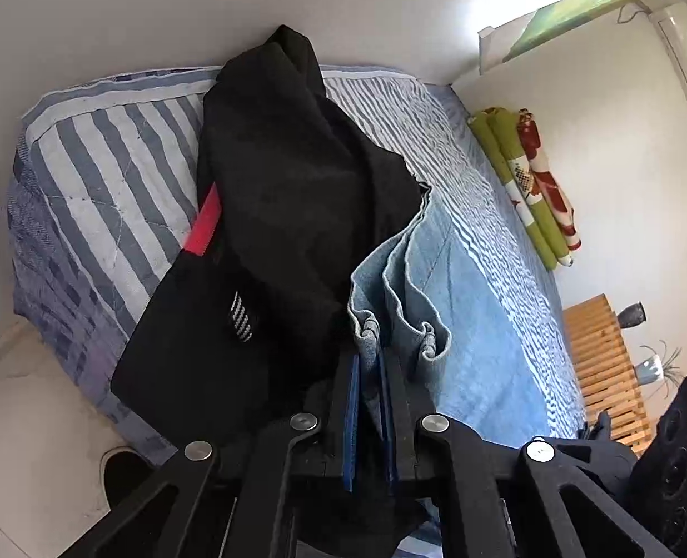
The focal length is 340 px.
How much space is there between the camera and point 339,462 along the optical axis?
0.07 m

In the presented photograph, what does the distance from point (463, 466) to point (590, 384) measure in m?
1.97

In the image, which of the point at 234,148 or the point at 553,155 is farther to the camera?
the point at 553,155

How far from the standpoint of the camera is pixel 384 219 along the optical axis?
180mm

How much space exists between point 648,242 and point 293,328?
2.55m

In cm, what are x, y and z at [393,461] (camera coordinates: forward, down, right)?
(6.9, 4.1, 1.1)

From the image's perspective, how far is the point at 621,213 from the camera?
1.68 metres

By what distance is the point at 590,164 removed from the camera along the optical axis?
5.458 ft

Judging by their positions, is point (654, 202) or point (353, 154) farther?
point (654, 202)

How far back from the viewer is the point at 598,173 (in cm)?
166.6

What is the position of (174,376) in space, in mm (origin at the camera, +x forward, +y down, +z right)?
(123, 39, -68)

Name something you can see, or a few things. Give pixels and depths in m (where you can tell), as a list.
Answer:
- slatted wooden bench (606,369): 1.427 m
- light blue denim pants (439,285)
- blue-and-white striped quilt (105,185)

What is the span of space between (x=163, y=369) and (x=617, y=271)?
8.231 ft

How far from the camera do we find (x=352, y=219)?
0.580 ft

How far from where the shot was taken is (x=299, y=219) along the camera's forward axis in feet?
0.53

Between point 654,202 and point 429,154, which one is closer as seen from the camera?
point 429,154

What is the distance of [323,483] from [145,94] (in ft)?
0.69

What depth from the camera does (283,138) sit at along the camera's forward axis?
184 millimetres
